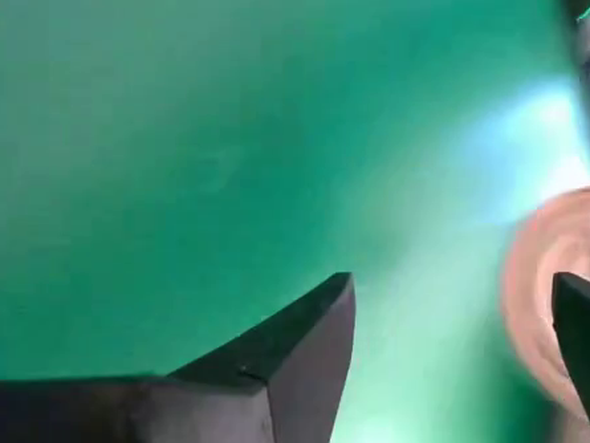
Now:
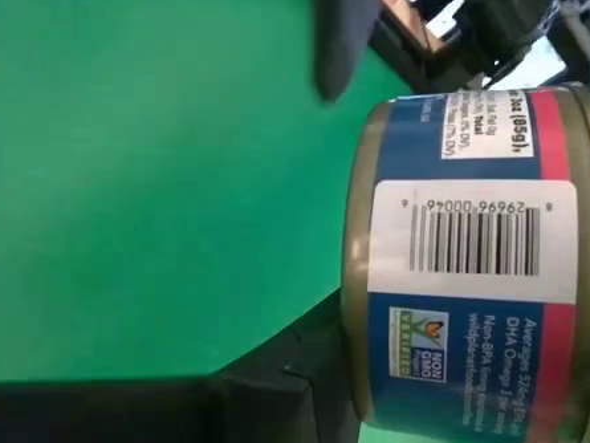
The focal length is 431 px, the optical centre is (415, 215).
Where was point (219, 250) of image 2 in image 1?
[456, 82]
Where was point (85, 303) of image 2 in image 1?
[393, 90]
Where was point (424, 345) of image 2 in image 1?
moved
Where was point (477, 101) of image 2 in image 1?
moved
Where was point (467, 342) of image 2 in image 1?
moved
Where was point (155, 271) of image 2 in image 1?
[426, 82]
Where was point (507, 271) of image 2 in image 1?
out of view
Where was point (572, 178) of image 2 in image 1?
out of view
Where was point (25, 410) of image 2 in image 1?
on the gripper
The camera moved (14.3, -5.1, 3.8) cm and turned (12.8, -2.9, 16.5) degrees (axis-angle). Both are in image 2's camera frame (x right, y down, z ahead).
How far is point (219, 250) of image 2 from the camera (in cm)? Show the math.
Same point in image 1: (456, 82)
Lens distortion: small
Corrected for the turn = (456, 82) rotated by (-12.8, 2.9, -16.5) degrees = (451, 172)
Disparity in x = 451 - 219 = 232 px
Pixels from centre = 451 - 415 = 36 px
Depth = (focal length * move right - pixels from centre * move ahead) / disparity = (431 * 14.3 - 36 * 3.8) / 232 = (6163.3 - 136.8) / 232 = 6026.5 / 232 = 26.0 cm
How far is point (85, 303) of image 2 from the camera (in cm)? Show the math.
Same point in image 1: (393, 90)
Lens distortion: small
Corrected for the turn = (393, 90) rotated by (-12.8, 2.9, -16.5) degrees = (395, 196)
Disparity in x = 395 - 85 = 310 px
Pixels from centre = 395 - 415 = -20 px
Depth = (focal length * move right - pixels from centre * move ahead) / disparity = (431 * 14.3 - (-20) * 3.8) / 310 = (6163.3 - (-76)) / 310 = 6239.3 / 310 = 20.1 cm
